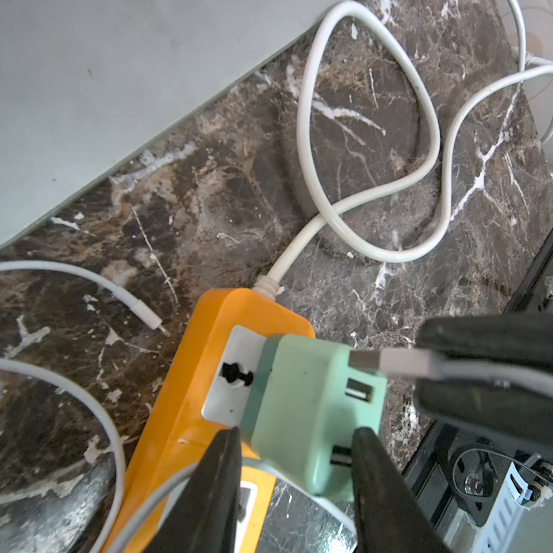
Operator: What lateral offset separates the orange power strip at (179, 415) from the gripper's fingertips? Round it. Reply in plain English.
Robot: 4 cm left, more or less.
